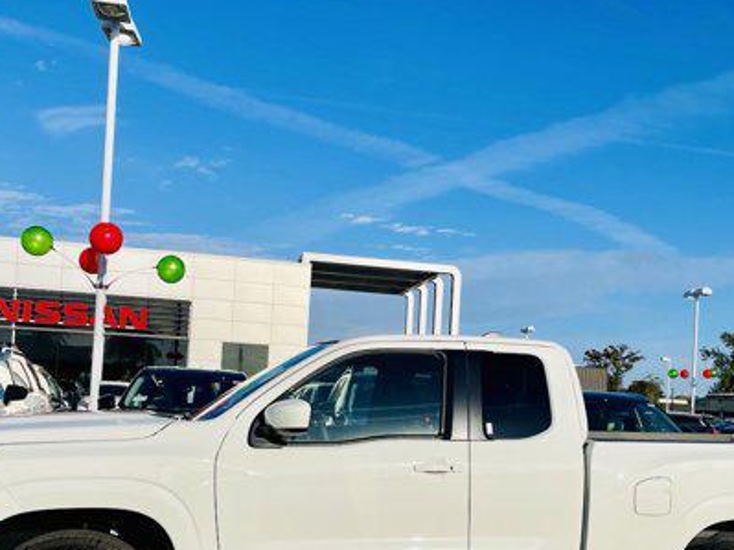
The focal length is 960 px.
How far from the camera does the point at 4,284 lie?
2785cm

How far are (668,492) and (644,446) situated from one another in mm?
272

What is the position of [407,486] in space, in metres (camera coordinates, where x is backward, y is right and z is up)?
(-4.77, 0.20, -1.06)

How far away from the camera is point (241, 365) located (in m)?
29.8

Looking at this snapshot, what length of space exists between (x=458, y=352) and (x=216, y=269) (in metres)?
24.9

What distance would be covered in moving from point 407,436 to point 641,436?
169 centimetres

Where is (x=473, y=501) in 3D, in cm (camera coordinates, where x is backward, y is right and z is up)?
(-481, 54, -115)

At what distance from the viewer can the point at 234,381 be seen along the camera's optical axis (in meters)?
12.1

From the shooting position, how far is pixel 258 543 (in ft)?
15.3

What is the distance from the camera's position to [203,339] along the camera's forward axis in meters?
29.5

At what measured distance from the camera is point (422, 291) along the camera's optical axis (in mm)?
31570

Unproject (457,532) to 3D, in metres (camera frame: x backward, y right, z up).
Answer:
(-4.79, 0.46, -1.30)

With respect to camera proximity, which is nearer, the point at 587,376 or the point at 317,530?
the point at 317,530

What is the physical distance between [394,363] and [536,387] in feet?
2.57

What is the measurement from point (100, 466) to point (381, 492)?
136cm

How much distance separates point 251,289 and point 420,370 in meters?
25.0

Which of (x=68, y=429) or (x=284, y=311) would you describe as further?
(x=284, y=311)

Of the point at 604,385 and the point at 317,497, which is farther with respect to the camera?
the point at 604,385

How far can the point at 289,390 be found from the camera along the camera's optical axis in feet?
16.1

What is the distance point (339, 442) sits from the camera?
4.82m

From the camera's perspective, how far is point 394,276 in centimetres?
2984
